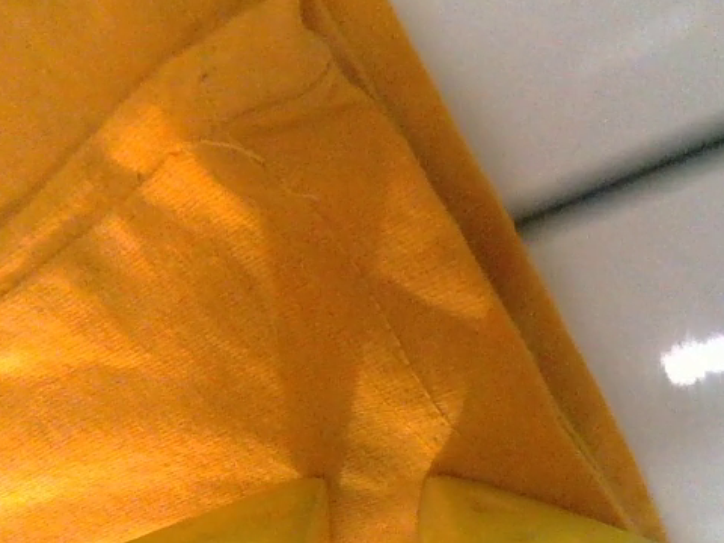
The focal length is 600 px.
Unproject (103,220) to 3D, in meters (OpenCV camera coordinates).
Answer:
(-0.034, -0.007, 0.078)

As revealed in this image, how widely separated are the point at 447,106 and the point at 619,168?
2.2cm

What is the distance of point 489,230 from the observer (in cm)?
7.3

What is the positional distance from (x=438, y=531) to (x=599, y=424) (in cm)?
2.6

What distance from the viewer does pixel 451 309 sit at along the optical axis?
75mm

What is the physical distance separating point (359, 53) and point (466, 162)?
0.70 inches

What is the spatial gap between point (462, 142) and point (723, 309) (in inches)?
1.60

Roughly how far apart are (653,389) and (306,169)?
0.182 ft

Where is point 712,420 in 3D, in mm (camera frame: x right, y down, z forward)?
(49, 21, 81)

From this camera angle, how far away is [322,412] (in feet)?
0.273

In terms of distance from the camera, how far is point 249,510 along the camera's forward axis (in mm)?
77

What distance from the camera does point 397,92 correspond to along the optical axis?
0.069 metres

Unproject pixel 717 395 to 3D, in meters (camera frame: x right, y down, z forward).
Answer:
(0.048, 0.017, 0.080)

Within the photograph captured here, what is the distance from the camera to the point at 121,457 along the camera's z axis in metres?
0.088

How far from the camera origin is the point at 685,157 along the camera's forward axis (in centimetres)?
7.1

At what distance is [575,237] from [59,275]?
0.068 m

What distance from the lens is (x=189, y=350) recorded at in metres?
0.083

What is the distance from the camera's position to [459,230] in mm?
72
